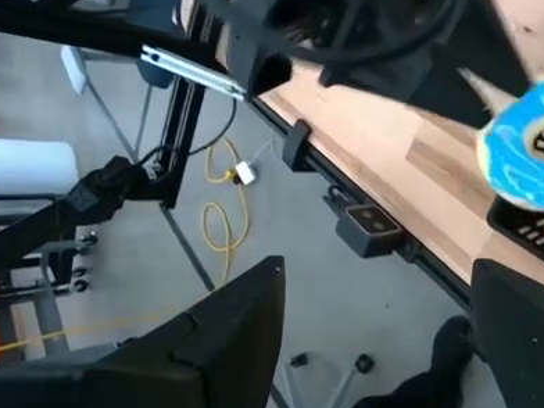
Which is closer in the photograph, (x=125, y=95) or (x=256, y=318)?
(x=256, y=318)

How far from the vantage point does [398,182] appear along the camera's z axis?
425mm

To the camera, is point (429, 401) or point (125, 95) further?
point (125, 95)

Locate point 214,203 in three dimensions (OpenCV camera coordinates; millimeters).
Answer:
(-292, -4, 2443)

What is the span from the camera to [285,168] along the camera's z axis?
1.932 meters

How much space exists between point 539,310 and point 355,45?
5.98 inches

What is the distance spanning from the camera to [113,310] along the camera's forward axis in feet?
12.451

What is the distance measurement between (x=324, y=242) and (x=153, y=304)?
178.3cm

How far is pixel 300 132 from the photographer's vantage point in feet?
1.760

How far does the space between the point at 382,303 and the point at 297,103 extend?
1.131 metres

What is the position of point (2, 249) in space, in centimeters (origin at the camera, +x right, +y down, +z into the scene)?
(-38.7, 6.5, 71.4)

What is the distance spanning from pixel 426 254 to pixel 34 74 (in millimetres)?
5707

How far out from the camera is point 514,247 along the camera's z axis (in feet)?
1.089

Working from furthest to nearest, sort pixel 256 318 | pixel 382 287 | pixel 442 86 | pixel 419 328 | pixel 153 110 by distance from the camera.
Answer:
pixel 153 110
pixel 382 287
pixel 419 328
pixel 442 86
pixel 256 318

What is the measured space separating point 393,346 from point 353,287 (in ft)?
0.830

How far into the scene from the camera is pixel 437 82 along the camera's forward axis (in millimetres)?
193

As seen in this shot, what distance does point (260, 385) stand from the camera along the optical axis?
0.086 meters

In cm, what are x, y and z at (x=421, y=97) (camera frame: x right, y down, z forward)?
(6.9, -4.9, 20.1)

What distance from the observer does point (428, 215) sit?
1.306 feet

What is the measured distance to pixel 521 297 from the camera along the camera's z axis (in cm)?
7.6

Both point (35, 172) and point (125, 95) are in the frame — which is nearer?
point (125, 95)

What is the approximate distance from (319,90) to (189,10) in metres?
0.335

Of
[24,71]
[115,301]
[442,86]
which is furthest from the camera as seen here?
[24,71]
